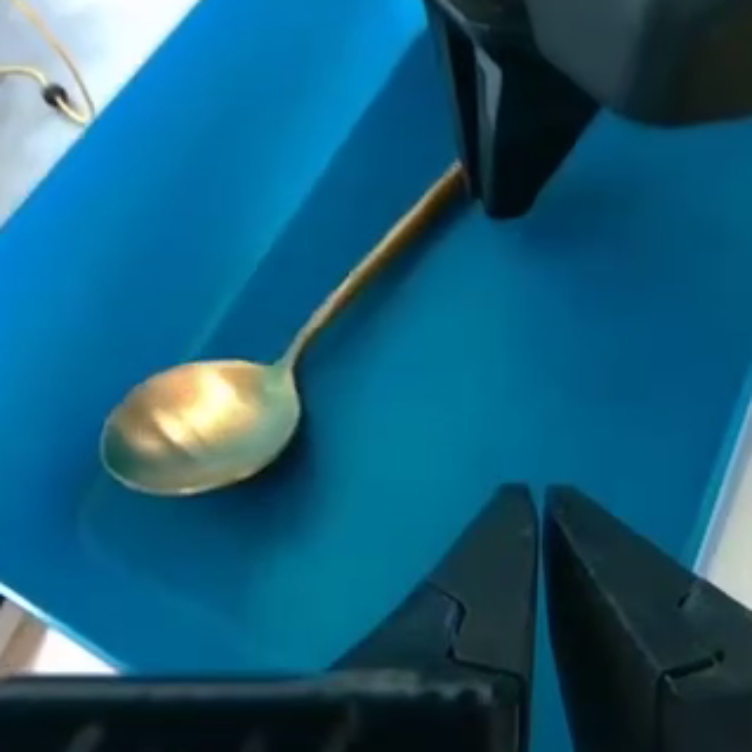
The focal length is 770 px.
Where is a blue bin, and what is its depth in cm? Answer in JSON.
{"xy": [548, 354], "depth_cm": 20.5}
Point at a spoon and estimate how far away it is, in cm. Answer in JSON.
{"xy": [203, 423], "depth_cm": 20.6}
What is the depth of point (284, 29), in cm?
25.1
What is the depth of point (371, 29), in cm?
27.7
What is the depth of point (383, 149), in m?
0.27
